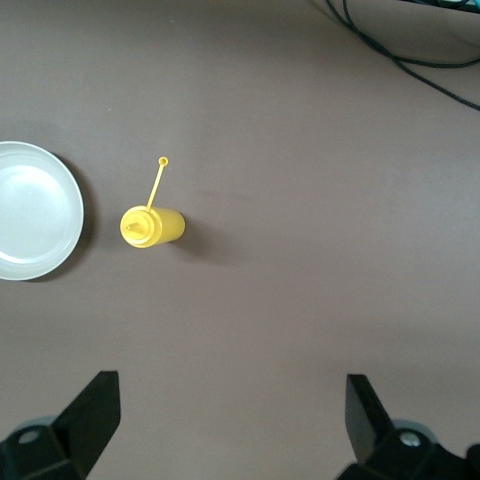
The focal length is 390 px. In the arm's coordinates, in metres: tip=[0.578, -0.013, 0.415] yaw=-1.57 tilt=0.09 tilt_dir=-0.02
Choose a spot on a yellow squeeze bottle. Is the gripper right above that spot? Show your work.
Yellow squeeze bottle: at (151, 227)
Spot straight below the gripper: (251, 274)
Offset right in the picture ≈ -0.107 m
Offset up in the picture ≈ 0.070 m
Picture right, in the arm's axes = (cos(yaw), sin(yaw)) = (cos(-1.57), sin(-1.57)) = (0.001, -1.000)
Picture up, in the arm's axes = (-sin(yaw), cos(yaw)) = (1.000, 0.001)
Move = offset right × picture right + offset up × picture up = -0.107 × (0.001, -1.000) + 0.070 × (1.000, 0.001) = (0.070, 0.107) m
New position = tip + move = (0.578, -0.013) + (0.070, 0.107) = (0.648, 0.094) m
Distance to move = √(0.070² + 0.107²) = 0.128 m
Lined up (within 0.02 m)? 0.128 ≥ 0.02, so no
